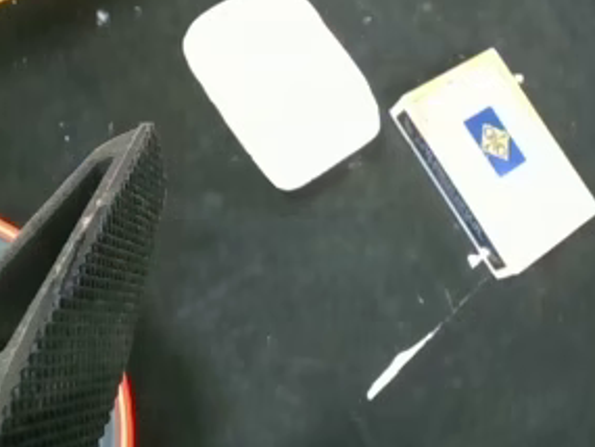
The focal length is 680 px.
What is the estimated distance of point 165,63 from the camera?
0.295 meters

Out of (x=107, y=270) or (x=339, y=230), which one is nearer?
(x=107, y=270)

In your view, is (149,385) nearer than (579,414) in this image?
Yes

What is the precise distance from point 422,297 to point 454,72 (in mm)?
107

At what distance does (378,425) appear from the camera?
28.0 cm

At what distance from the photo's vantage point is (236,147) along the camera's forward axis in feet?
0.964

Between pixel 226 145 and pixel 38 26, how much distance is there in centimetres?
9.2

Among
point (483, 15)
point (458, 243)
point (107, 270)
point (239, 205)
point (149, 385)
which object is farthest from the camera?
point (483, 15)

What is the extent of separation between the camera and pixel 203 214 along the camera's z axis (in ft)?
0.930

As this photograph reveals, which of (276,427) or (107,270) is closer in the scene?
(107,270)

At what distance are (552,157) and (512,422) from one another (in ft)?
0.405

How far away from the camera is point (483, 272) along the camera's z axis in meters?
0.310

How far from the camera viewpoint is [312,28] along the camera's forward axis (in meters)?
0.299

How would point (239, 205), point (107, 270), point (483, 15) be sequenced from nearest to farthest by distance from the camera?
point (107, 270) < point (239, 205) < point (483, 15)

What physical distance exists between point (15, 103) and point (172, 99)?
6.1 centimetres

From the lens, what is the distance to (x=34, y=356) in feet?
0.259

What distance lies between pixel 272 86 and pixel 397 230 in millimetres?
85

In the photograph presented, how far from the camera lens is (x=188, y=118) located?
29.2 centimetres

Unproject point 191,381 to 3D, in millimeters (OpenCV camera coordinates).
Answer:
(-39, 59, 267)

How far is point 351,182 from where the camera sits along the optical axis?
0.994 feet

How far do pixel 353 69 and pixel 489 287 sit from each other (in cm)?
11.8

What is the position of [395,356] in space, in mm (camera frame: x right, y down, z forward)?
(42, 56, 289)

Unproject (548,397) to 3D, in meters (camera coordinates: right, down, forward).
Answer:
(0.113, 0.078, 0.302)
